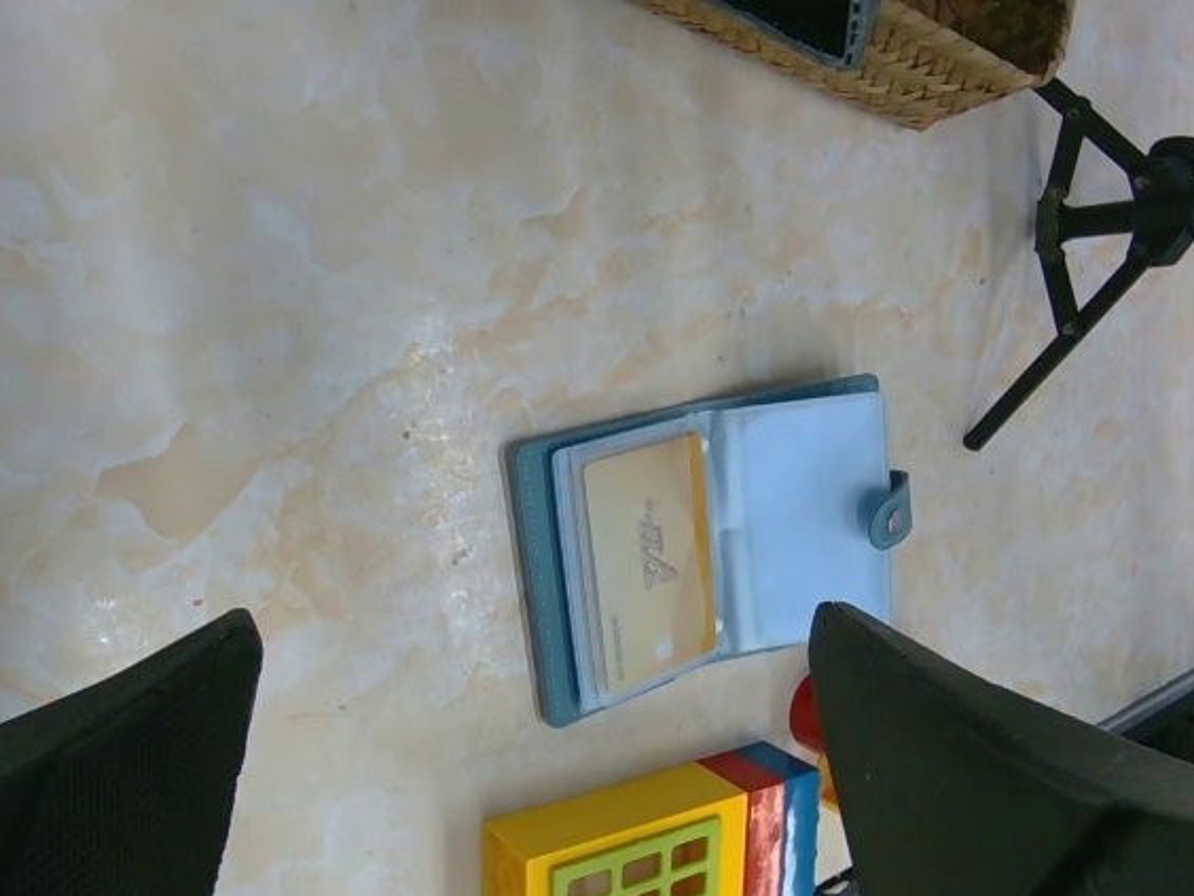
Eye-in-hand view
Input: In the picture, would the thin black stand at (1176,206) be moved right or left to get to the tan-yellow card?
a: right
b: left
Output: b: left
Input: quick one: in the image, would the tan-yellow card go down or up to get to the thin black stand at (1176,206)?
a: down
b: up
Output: b: up
